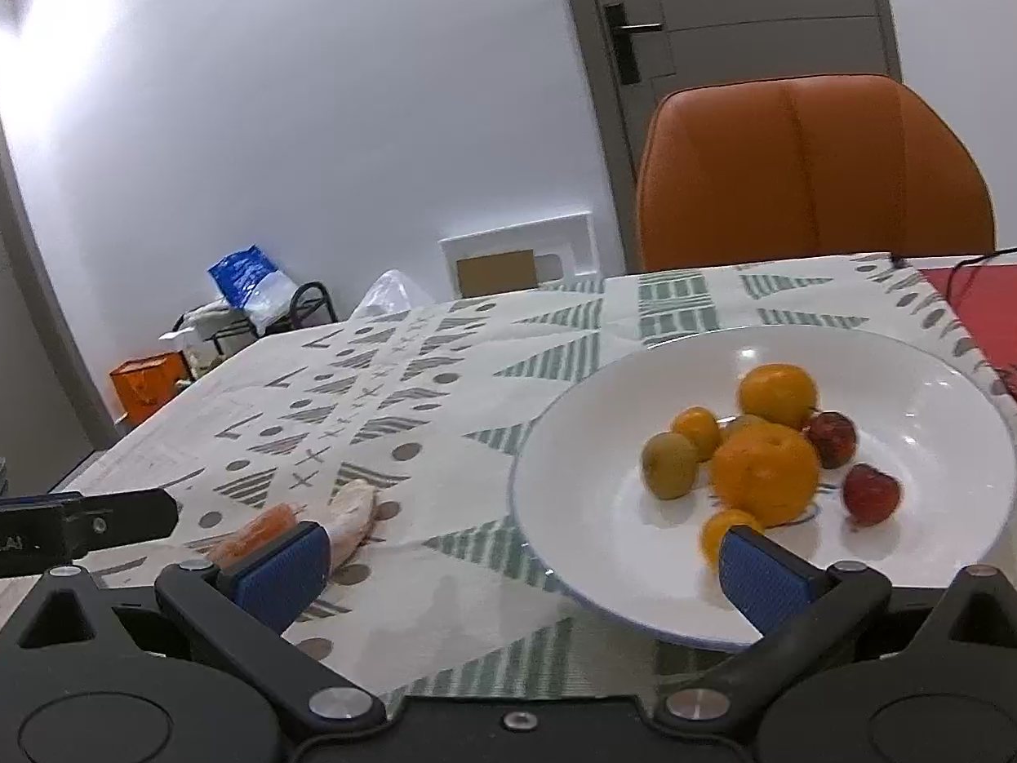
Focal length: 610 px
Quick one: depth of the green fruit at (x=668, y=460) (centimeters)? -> The depth is 25.2 centimeters.
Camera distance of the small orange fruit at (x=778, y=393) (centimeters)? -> Roughly 26.0 centimeters from the viewpoint.
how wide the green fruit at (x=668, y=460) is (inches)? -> About 0.9 inches.
